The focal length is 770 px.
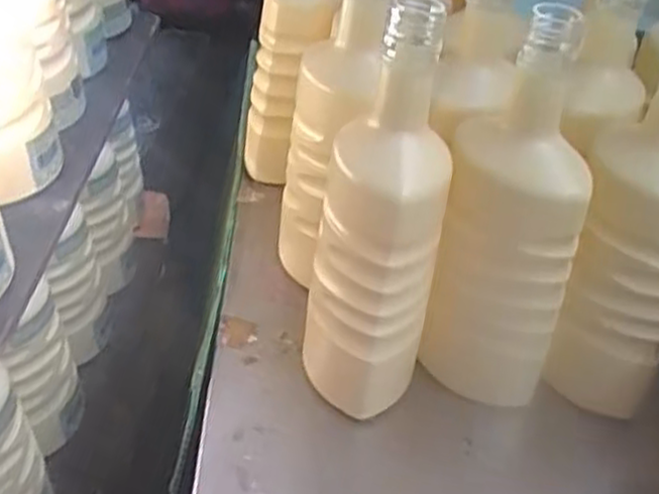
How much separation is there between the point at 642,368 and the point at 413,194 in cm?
20.6

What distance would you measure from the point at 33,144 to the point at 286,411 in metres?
0.298

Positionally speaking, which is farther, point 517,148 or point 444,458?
point 444,458

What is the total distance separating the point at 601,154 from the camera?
45.6cm

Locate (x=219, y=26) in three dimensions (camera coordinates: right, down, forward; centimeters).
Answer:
(-20.3, -40.7, 142.6)

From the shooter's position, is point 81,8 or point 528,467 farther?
point 81,8

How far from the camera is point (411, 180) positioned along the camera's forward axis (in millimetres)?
405

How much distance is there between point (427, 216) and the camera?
0.416 m

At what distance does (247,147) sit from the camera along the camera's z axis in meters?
0.673

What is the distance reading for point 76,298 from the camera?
2.526ft

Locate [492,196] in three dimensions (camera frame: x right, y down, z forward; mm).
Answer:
(92, -29, 430)

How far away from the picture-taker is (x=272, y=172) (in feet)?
2.225

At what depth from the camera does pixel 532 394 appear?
505 millimetres

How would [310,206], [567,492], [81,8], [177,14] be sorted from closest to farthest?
1. [567,492]
2. [310,206]
3. [81,8]
4. [177,14]

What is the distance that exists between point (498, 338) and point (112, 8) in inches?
21.89

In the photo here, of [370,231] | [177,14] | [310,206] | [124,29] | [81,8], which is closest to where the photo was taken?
[370,231]

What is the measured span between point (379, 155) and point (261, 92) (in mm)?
245

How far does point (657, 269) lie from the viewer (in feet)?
1.469

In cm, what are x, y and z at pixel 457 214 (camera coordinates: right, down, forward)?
(7.6, -1.9, 45.3)

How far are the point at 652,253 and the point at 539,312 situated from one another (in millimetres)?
73

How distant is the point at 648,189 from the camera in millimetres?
431

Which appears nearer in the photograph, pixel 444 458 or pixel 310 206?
pixel 444 458

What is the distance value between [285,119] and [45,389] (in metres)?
0.321
